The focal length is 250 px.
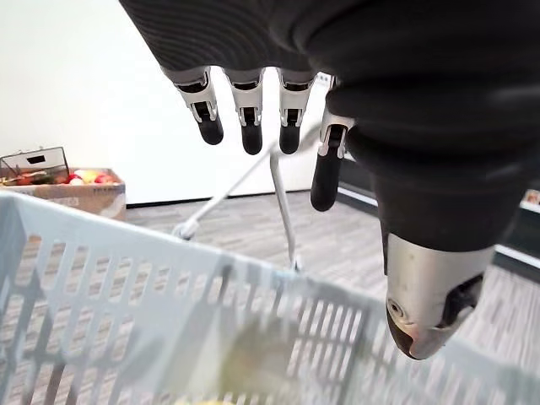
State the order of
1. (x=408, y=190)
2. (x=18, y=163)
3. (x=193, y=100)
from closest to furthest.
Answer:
(x=408, y=190), (x=193, y=100), (x=18, y=163)

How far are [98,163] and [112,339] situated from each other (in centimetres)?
139.7

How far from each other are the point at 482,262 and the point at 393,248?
0.96 inches

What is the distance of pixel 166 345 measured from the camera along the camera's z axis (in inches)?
7.83

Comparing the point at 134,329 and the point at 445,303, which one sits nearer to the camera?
the point at 445,303

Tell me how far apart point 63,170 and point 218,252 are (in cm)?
135.8

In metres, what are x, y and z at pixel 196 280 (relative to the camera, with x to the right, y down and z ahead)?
(-0.066, 0.057, 0.207)

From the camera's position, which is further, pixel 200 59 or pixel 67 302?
pixel 67 302

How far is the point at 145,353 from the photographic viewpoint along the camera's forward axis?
7.57 inches

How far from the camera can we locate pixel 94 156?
1.271 m

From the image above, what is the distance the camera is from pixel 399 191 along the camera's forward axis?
0.070m

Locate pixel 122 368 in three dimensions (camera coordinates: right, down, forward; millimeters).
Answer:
(-112, 115, 186)

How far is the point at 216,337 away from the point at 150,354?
1.97 inches

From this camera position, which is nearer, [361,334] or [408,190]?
[408,190]

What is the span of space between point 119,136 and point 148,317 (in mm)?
1394

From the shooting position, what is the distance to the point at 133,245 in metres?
0.186

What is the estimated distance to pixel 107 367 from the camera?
18.1cm

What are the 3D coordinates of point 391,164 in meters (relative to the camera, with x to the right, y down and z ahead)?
(0.029, -0.012, 0.065)

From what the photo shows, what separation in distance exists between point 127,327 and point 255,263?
0.346 feet

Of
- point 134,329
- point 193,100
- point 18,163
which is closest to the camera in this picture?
point 193,100

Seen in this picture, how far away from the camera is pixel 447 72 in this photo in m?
0.048

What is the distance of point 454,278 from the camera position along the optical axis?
0.260ft

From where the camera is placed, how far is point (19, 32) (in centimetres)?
97.2
